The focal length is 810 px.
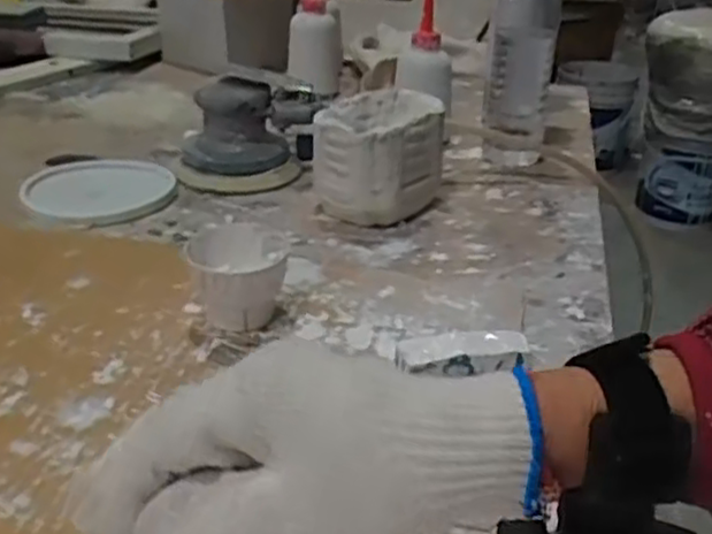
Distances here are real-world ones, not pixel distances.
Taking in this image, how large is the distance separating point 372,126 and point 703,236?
7.528ft

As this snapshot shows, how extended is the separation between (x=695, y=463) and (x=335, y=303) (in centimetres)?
30.3

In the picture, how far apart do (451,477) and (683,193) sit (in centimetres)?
260.6

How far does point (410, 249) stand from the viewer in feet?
2.068

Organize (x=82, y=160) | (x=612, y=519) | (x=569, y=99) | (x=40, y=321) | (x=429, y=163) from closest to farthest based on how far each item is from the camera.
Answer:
(x=612, y=519)
(x=40, y=321)
(x=429, y=163)
(x=82, y=160)
(x=569, y=99)

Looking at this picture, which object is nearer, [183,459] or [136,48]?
[183,459]

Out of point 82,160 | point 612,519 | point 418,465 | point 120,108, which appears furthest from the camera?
point 120,108

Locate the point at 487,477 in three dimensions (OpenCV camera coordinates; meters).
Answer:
(0.040, 0.064, 0.248)

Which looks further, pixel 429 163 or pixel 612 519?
pixel 429 163

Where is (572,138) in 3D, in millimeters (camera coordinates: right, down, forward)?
(241, -143, 894)

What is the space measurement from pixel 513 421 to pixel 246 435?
0.273ft

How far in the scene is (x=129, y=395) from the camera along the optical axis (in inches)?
17.48

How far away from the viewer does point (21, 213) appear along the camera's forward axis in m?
0.668

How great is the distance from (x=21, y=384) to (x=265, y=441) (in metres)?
0.255

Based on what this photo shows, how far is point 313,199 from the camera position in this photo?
2.327 ft

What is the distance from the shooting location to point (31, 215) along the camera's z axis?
662mm

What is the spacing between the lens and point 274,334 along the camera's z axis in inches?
19.54

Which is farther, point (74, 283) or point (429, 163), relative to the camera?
point (429, 163)

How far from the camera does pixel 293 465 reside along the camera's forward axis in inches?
9.62

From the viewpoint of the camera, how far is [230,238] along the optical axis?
1.772 ft

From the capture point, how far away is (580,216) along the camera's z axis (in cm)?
69.1

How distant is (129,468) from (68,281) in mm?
327

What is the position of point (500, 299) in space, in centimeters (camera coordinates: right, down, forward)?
(9.9, 2.2, 54.9)
